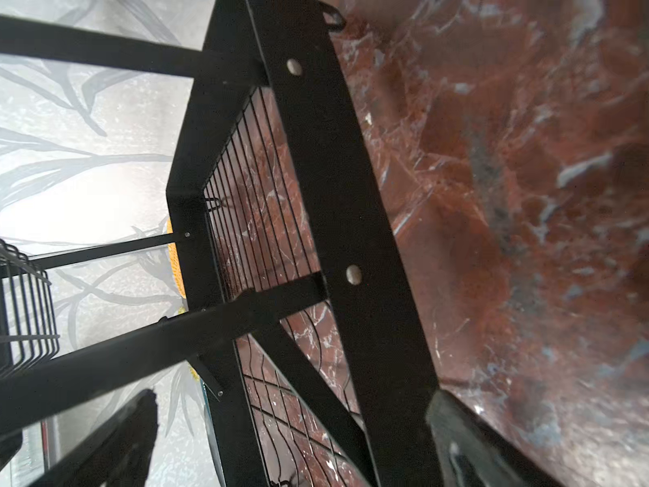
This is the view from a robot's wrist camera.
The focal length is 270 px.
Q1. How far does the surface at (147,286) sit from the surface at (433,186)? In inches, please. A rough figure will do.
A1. Looks like 35 inches.

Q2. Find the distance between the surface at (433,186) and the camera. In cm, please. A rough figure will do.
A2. Roughly 15 centimetres.

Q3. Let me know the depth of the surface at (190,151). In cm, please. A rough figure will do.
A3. Approximately 27 centimetres.

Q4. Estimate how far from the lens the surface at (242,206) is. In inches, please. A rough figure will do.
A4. It's about 13 inches away.

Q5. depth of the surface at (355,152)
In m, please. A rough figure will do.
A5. Its depth is about 0.14 metres.

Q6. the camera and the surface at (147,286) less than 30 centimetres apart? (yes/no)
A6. no

